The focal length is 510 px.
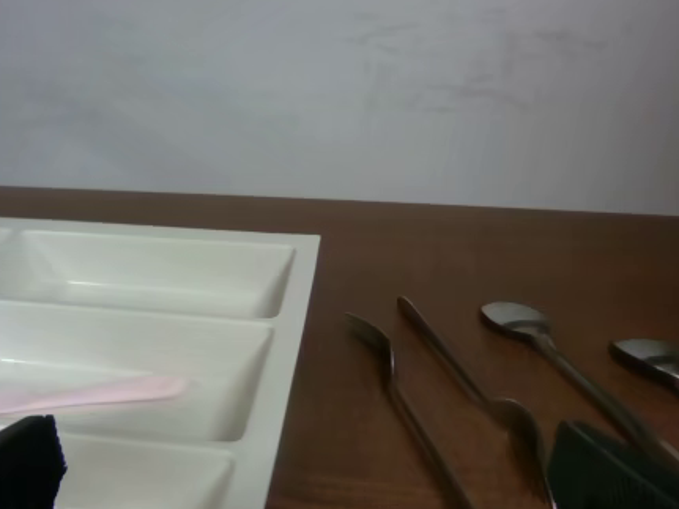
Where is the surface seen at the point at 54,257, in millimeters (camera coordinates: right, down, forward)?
(-250, 3, 429)

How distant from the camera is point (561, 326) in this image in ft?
1.38

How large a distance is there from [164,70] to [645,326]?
20.68 inches

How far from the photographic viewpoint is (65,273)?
1.430ft

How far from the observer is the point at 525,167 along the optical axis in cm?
58.6

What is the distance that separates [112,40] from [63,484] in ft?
1.53

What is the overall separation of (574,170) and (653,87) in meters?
0.11

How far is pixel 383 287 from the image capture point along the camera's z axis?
18.10 inches

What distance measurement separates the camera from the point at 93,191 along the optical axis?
0.62m

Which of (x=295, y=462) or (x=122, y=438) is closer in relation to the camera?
(x=122, y=438)

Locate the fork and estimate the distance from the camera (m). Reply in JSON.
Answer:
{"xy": [407, 415], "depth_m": 0.329}

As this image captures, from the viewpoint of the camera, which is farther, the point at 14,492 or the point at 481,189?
the point at 481,189

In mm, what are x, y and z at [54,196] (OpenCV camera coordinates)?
(-355, -73, 608)

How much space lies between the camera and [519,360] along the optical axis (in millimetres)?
383

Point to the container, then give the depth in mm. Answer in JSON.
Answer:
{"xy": [290, 344], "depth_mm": 303}

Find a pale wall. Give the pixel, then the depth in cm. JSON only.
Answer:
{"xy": [304, 82], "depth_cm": 55.1}

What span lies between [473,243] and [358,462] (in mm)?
305

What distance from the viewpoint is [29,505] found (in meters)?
0.08

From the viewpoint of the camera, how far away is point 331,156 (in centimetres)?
59.1

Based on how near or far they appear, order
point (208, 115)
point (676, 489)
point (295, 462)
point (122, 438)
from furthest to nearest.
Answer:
point (208, 115) → point (295, 462) → point (122, 438) → point (676, 489)
